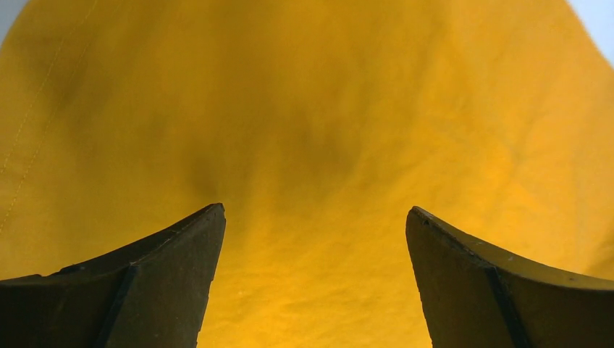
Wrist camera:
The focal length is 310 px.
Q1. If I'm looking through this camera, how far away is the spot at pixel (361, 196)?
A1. 7.4 inches

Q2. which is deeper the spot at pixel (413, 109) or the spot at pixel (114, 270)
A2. the spot at pixel (413, 109)

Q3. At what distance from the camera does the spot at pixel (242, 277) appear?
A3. 7.1 inches

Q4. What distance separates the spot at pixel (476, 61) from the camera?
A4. 7.3 inches

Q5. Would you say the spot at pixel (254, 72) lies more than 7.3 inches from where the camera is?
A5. no

